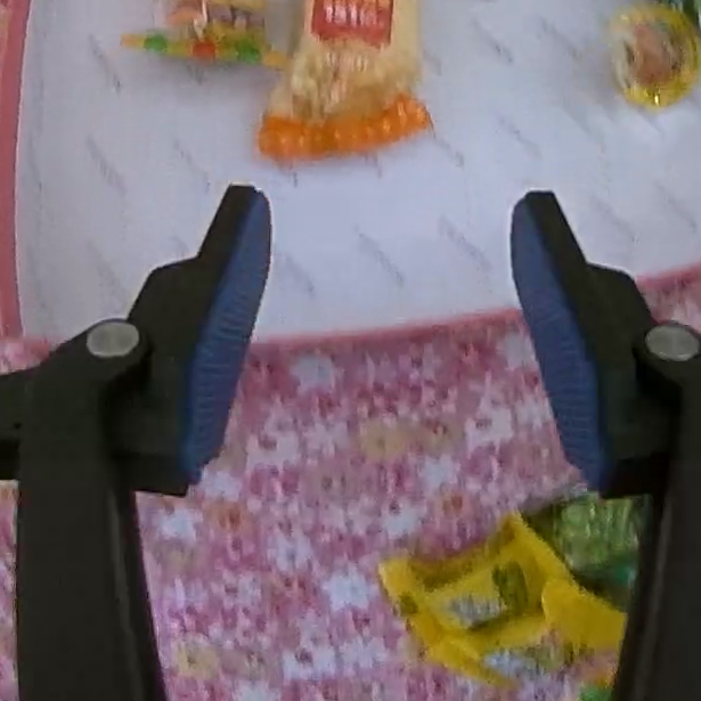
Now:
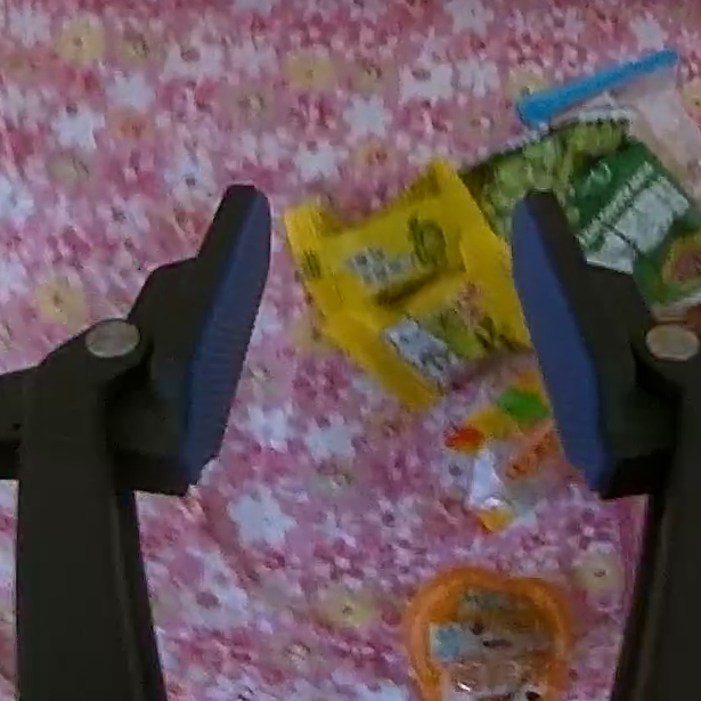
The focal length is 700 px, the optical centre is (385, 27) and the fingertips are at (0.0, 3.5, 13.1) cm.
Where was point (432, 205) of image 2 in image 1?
[510, 552]
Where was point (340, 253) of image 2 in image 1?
[435, 601]
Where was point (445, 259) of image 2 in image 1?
[525, 597]
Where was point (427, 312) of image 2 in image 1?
[517, 645]
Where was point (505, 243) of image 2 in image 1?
[577, 582]
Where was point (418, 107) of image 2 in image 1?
[484, 453]
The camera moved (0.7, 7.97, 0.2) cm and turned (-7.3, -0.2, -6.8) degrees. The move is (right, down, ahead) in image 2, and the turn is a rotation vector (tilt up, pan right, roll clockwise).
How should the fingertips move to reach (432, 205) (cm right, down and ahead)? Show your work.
Same point in image 1: (510, 552)
Lens distortion: too large to triangulate
Depth ≈ 15.6 cm
Right of the camera = (x − centre x) × depth / focal length = (432 − 385) × 15.6 / 700 = 1.0 cm
Down from the camera = (y − centre y) × depth / focal length = (205 − 27) × 15.6 / 700 = 4.0 cm
From the fingertips = (right, down, depth) − fingertips = (1.0, 4.0, 15.6) − (0.0, 3.5, 13.1) = (1.0, 0.5, 2.5) cm
Between the fingers? no
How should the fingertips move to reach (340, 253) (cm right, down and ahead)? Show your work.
Same point in image 1: (435, 601)
Lens distortion: too large to triangulate
Depth ≈ 15.1 cm
Right of the camera ≈ -1.0 cm
Down from the camera ≈ 5.1 cm
From the fingertips = (right, down, depth) − fingertips = (-1.0, 5.1, 15.1) − (0.0, 3.5, 13.1) = (-1.0, 1.6, 2.0) cm
Between the fingers? no
